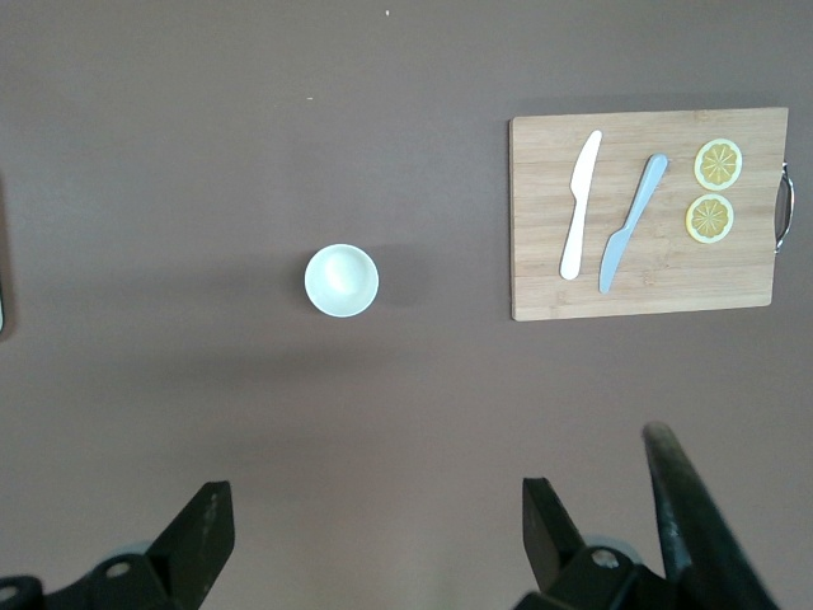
What does the wooden cutting board measure across? In cm, please.
around 32.7 centimeters
From the camera, how far is the wooden cutting board? In cm, please.
around 59.9 centimeters
